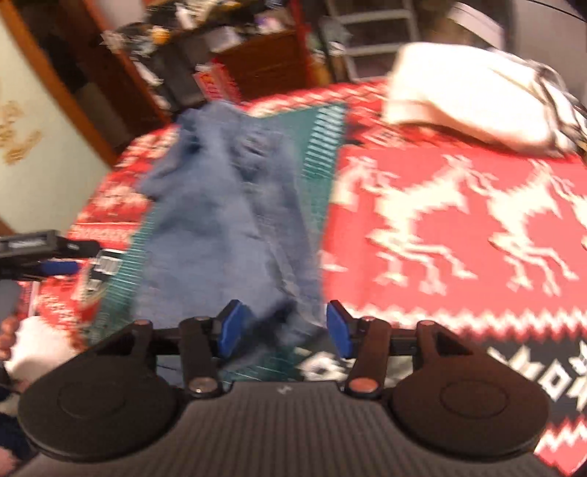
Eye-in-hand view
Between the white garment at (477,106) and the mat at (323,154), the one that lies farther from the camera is the mat.
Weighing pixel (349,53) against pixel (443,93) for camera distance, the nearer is pixel (443,93).
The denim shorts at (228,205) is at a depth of 25.9 cm.
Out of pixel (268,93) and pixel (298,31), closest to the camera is pixel (298,31).
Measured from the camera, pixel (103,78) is 176.9 cm away.
